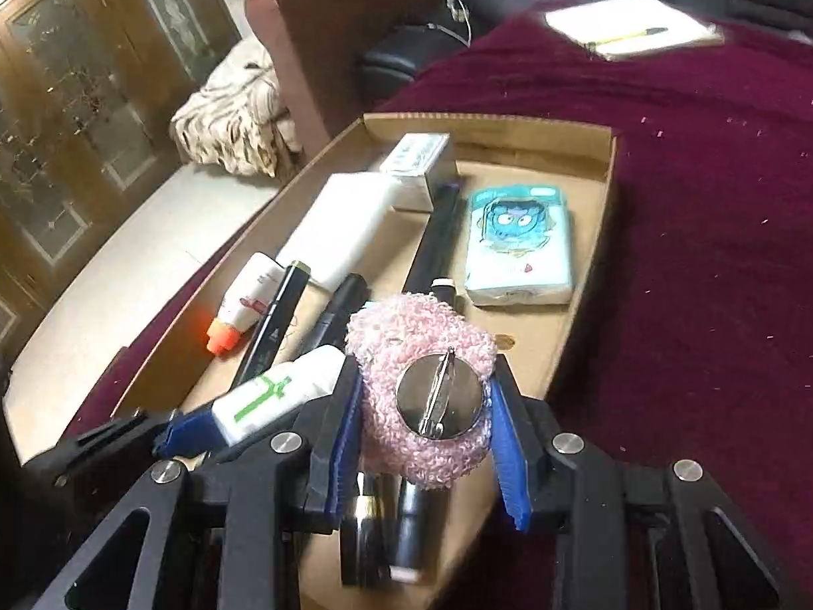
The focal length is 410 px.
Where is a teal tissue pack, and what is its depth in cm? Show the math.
Position in the image: (518, 260)
Opposite edges: (467, 247), (570, 243)
Apparent span = sqrt((570 - 467)**2 + (247 - 243)**2) = 103 px
Actual span ~ 5.4 cm
Depth = focal length * actual span / apparent span = 410 * 5.4 / 103 = 21.5 cm
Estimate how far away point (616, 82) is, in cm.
33.3
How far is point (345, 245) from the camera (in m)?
0.230
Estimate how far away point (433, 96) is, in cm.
38.5
